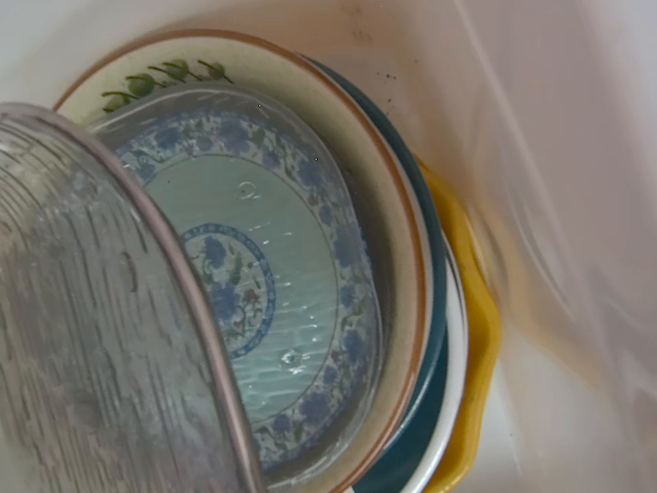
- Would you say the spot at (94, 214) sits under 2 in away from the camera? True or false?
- False.
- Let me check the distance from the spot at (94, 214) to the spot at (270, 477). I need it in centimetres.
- Approx. 12.4 cm.
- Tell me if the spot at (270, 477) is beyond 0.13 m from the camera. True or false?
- True.
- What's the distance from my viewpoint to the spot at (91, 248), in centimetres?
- Approx. 10.6 cm.
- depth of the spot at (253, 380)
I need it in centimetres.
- Approx. 18.9 cm.
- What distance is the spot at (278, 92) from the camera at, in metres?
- Approx. 0.167 m.
